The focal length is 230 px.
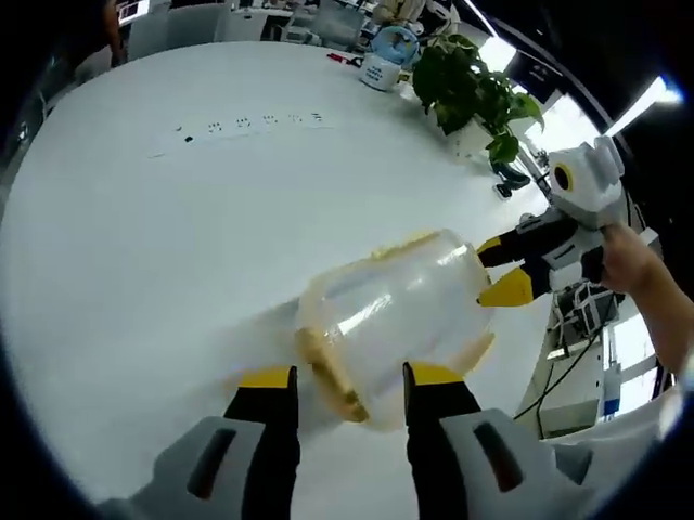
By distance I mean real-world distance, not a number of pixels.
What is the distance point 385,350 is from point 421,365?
26 mm

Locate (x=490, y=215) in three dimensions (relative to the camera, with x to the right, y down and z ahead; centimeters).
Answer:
(31.1, -10.0, 44.0)

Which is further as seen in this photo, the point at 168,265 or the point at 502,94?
the point at 502,94

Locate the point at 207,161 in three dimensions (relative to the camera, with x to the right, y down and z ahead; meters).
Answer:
(-0.165, -0.112, 0.208)

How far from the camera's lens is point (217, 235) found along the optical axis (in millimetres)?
183

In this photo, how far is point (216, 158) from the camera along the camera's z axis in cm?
21.4

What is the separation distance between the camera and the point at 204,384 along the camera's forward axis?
5.06 inches

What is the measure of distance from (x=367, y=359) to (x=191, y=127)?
0.343 meters

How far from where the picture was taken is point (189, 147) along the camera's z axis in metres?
0.204

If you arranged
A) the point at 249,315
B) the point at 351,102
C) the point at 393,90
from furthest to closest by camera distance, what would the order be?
1. the point at 393,90
2. the point at 351,102
3. the point at 249,315

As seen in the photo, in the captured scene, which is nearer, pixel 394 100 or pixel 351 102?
pixel 351 102

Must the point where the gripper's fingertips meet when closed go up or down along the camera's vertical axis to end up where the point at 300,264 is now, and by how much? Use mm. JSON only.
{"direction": "up", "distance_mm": 46}

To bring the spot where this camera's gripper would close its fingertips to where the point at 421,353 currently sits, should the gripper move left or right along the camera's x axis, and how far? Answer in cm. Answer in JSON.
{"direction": "right", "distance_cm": 4.7}

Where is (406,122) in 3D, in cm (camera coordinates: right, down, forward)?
(12.7, -31.9, 45.8)

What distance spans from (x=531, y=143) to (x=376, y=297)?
5592 millimetres

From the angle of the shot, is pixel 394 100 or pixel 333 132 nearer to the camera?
pixel 333 132

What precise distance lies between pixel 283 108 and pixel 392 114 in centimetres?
26.9

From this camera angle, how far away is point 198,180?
195 mm

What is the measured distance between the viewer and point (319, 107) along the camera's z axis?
34.3 cm

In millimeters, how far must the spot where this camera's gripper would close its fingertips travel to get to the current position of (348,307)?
24

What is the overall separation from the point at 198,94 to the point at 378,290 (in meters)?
0.426

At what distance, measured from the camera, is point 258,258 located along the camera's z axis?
7.57 inches

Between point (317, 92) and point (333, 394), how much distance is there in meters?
0.490

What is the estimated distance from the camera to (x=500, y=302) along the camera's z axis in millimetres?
157

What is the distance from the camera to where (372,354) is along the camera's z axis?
0.392 feet

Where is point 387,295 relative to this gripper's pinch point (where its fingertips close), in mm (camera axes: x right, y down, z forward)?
(24, -29, 13)

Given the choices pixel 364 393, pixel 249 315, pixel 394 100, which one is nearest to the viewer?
pixel 364 393
